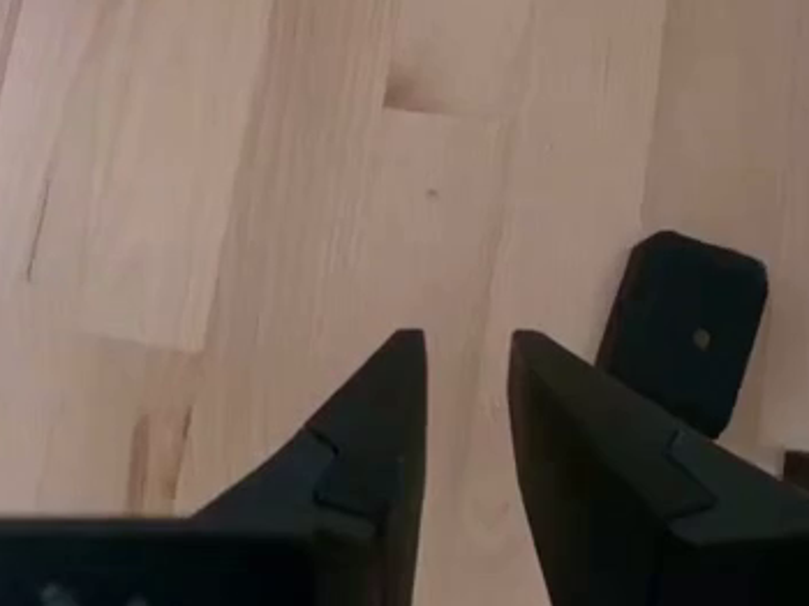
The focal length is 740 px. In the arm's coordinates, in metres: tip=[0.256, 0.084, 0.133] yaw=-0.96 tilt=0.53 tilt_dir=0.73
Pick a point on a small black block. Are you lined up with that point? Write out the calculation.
Small black block: at (694, 329)
Where the gripper would land: (463, 376)
Gap right in the picture ≈ 0.071 m
Gap up in the picture ≈ 0.015 m
Picture right, in the arm's axes = (cos(yaw), sin(yaw)) = (cos(-0.96), sin(-0.96)) = (0.574, -0.819)
Picture up, in the arm's axes = (-sin(yaw), cos(yaw)) = (0.819, 0.574)
Move = gap right * picture right + gap up * picture up = 0.071 * (0.574, -0.819) + 0.015 * (0.819, 0.574) = (0.053, -0.050) m
Goal = tip + move = (0.256, 0.084) + (0.053, -0.050) = (0.309, 0.034) m
Length of the move = sqrt(0.053^2 + (-0.050)^2) = 0.073 m
Lined up (within 0.02 m)? 0.073 >= 0.02, so no
